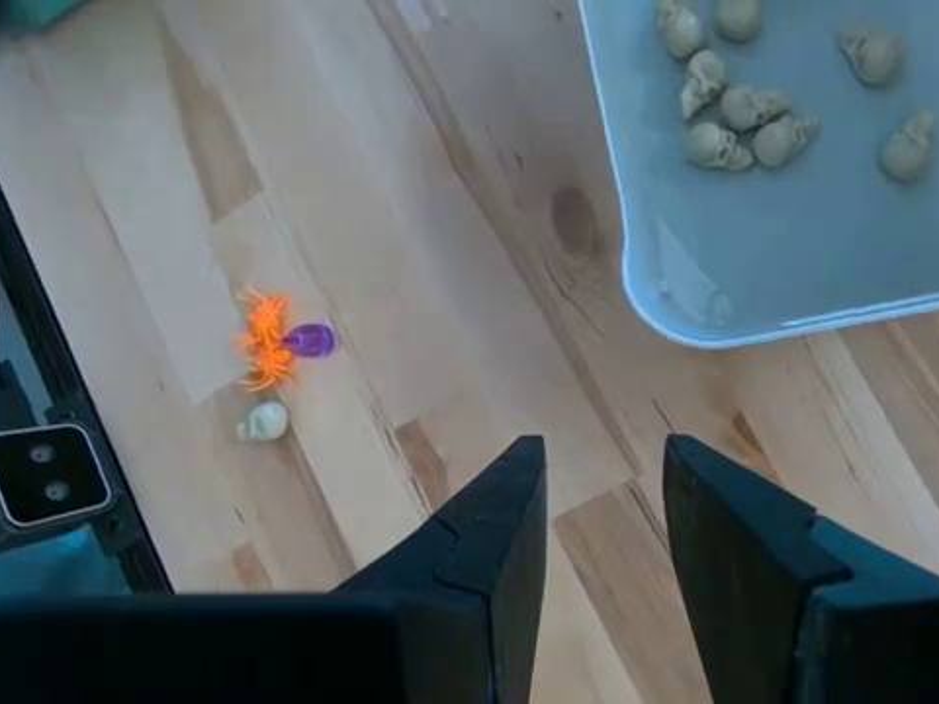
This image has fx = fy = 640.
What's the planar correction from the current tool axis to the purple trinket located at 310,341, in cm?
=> left 12.0 centimeters, then down 3.8 centimeters
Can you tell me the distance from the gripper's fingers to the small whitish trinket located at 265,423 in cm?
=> 21.4 centimeters
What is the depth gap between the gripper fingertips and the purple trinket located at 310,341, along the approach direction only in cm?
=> 17.1 centimeters
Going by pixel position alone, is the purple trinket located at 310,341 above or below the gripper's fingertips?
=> above
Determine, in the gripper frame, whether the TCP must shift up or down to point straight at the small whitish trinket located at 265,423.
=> down
